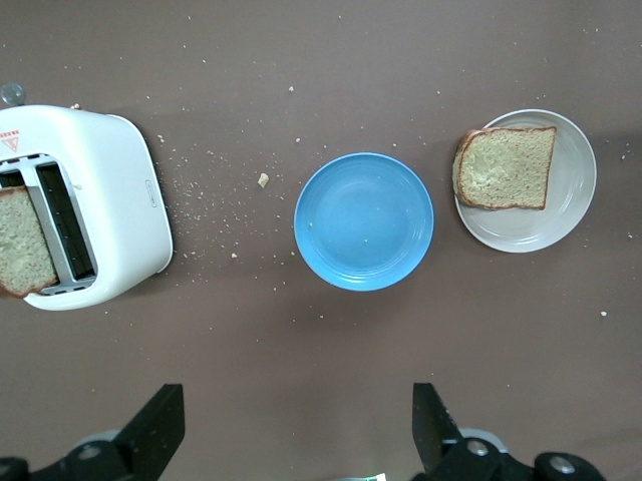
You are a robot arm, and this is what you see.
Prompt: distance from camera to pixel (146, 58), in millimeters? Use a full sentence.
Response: From where the picture was taken, pixel (146, 58) is about 526 mm away.

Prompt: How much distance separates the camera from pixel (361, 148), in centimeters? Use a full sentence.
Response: In camera coordinates, pixel (361, 148) has a depth of 55.1 cm.

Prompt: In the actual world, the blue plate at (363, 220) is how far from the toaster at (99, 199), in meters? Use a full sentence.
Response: The distance from the blue plate at (363, 220) to the toaster at (99, 199) is 0.335 m.

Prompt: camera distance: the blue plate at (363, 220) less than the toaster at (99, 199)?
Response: No.

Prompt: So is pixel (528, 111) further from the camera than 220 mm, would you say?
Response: Yes.

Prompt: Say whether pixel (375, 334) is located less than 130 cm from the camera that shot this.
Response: Yes.

